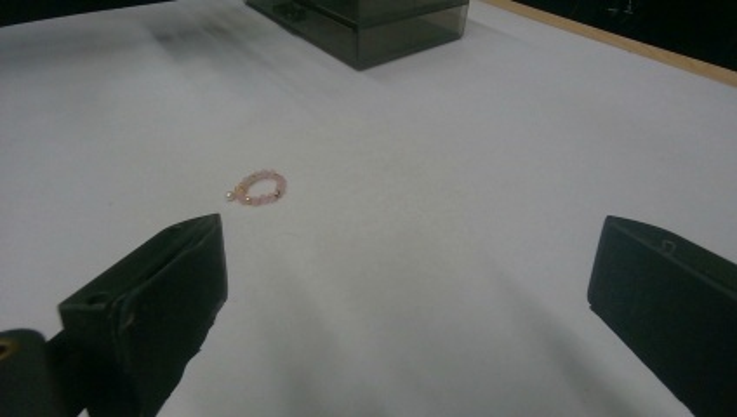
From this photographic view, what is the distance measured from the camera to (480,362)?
14.6cm

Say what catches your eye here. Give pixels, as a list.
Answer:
- bracelet (258, 186)

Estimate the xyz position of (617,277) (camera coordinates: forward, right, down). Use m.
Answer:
(0.081, 0.054, 0.015)

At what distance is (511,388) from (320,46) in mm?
320

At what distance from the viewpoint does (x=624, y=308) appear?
80 millimetres

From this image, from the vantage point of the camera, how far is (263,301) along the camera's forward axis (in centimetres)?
16.5

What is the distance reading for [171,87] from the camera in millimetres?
304

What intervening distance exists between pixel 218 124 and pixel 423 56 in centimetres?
19.3

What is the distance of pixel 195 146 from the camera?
24.6 centimetres

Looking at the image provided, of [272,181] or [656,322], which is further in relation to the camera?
[272,181]

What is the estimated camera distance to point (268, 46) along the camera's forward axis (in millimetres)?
363

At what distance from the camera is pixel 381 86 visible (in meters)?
0.305

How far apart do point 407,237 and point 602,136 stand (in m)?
0.166

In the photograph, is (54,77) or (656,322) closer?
(656,322)

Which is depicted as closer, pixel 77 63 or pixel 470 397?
pixel 470 397

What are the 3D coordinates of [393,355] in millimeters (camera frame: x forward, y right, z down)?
(148, 10, 58)

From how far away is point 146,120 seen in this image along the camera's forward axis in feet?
0.883
